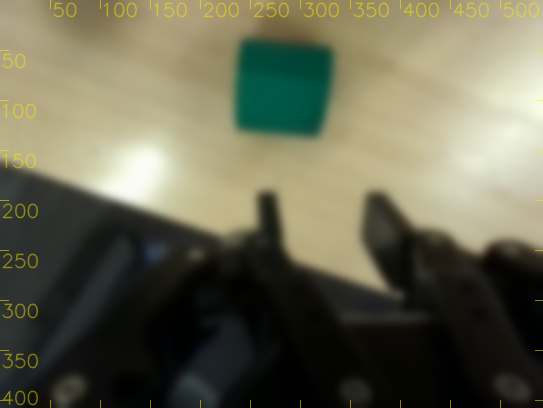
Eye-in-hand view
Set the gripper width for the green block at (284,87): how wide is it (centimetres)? 3.7
